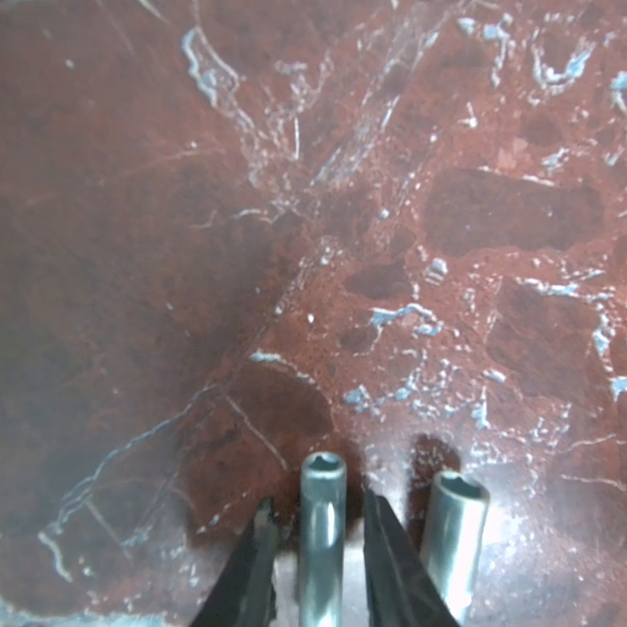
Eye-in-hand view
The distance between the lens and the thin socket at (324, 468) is 89 mm.
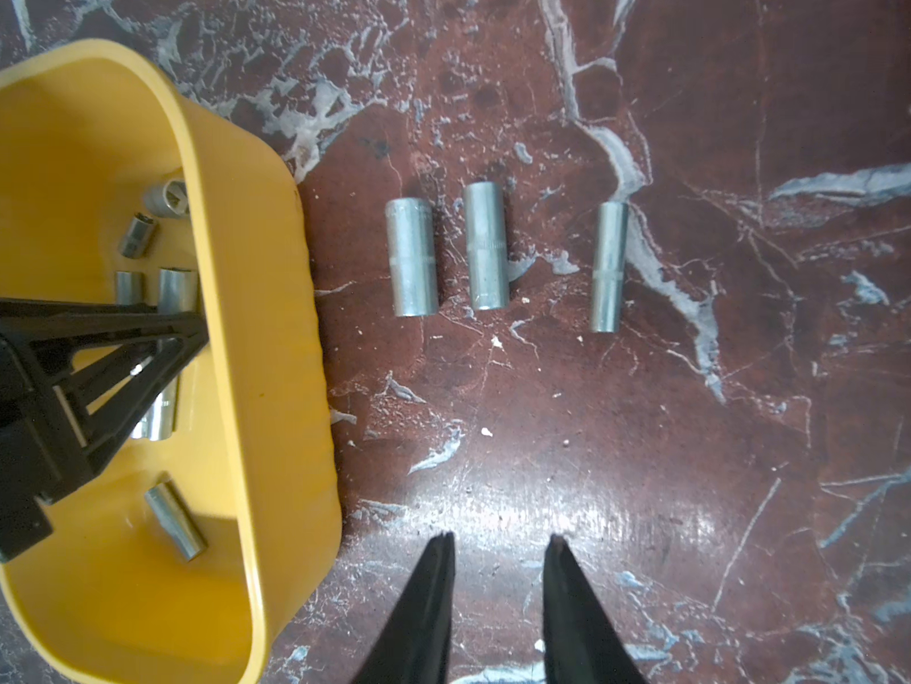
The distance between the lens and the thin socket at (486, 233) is 157 mm.
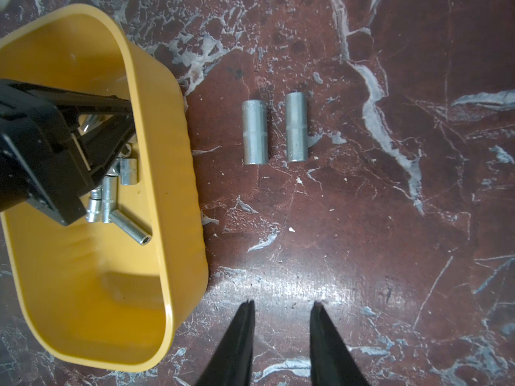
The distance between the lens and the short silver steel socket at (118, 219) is 222 mm.
